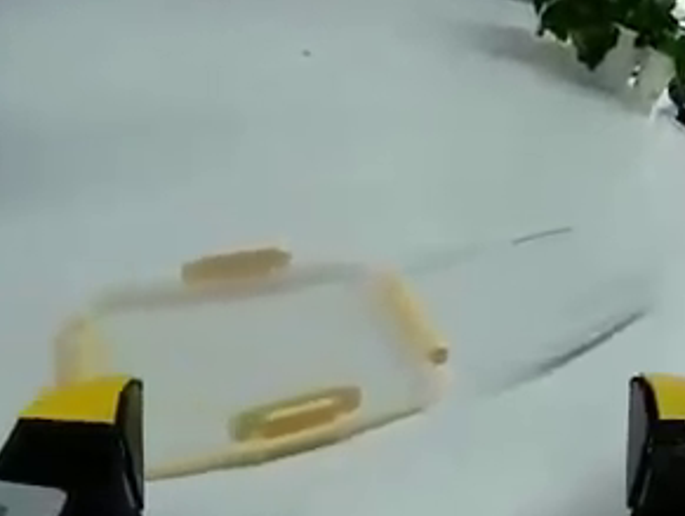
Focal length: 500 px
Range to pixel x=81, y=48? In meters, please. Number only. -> 0.476
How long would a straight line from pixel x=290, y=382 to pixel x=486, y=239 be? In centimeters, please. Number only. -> 20.3
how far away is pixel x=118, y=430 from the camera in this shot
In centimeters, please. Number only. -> 9.2
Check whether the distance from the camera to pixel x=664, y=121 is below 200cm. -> yes
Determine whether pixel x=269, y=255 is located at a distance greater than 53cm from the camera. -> no
